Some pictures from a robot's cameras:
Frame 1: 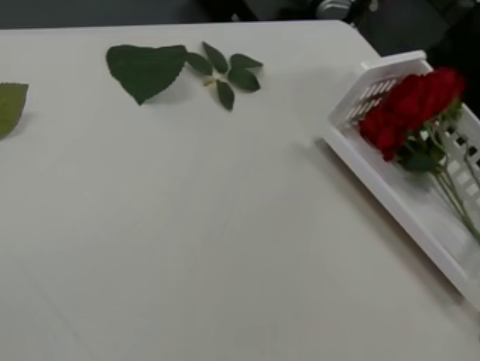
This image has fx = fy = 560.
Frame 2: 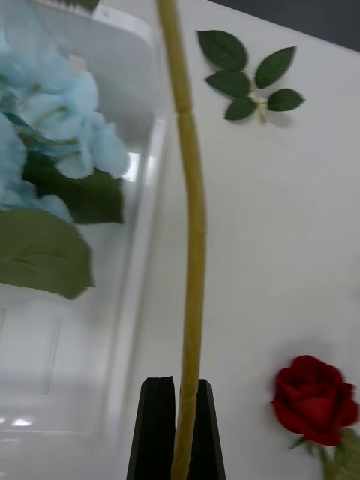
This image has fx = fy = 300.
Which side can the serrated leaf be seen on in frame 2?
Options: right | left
right
